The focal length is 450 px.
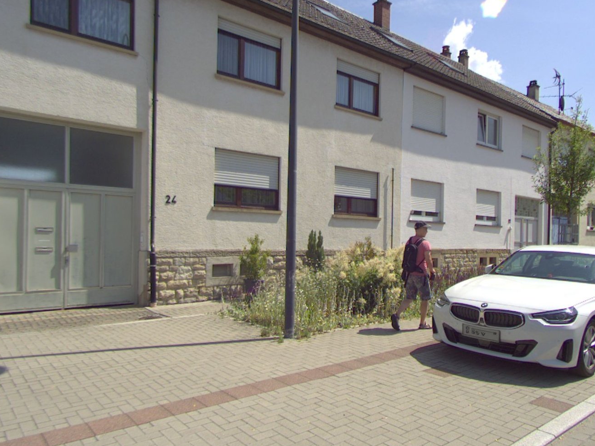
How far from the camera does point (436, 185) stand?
15.3 meters

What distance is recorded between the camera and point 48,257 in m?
8.61

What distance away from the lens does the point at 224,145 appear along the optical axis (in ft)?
34.4

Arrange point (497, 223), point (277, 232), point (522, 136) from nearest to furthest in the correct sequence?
point (277, 232), point (497, 223), point (522, 136)

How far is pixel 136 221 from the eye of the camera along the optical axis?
9532 millimetres

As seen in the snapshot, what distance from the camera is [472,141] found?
16470 mm

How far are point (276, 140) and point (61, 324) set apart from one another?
6.17 metres

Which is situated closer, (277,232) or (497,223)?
(277,232)

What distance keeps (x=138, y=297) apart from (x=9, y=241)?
8.16ft

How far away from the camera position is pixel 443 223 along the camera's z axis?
15.4 m

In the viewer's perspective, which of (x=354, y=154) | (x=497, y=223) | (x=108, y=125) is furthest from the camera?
(x=497, y=223)

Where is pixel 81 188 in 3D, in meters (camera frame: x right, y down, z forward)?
(-4.14, -0.63, 8.93)

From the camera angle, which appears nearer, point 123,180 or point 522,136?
point 123,180

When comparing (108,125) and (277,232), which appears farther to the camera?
(277,232)

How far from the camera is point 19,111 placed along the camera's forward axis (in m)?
8.33

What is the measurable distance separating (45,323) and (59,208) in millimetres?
2270

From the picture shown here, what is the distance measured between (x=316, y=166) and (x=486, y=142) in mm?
8720

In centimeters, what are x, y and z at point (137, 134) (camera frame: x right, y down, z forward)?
(-331, -176, 959)

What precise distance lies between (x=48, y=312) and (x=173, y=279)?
90.7 inches

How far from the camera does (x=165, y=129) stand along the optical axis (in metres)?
9.69

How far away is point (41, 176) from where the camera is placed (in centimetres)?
854

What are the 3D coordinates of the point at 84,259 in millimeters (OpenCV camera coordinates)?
(-4130, 696, 8960)

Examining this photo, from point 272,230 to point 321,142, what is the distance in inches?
109
